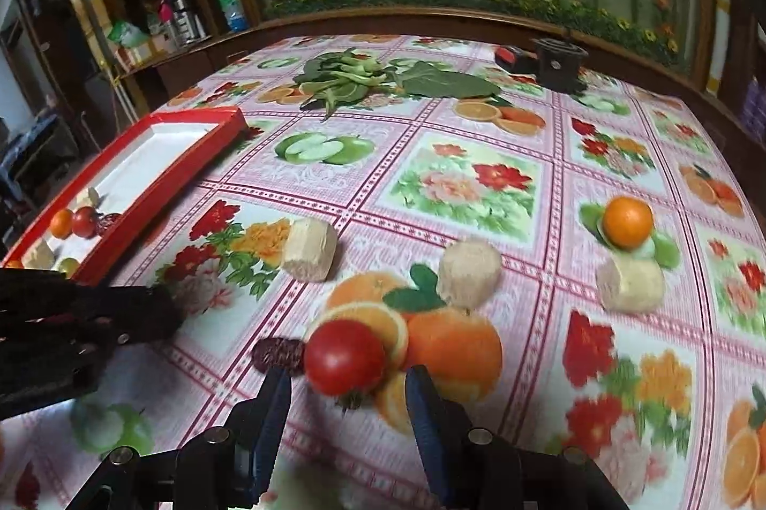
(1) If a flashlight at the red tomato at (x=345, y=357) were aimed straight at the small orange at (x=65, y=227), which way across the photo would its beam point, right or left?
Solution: left
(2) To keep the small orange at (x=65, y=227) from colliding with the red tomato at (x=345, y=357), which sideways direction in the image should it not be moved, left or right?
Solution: right
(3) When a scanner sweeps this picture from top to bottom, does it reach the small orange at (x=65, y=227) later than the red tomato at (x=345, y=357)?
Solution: no
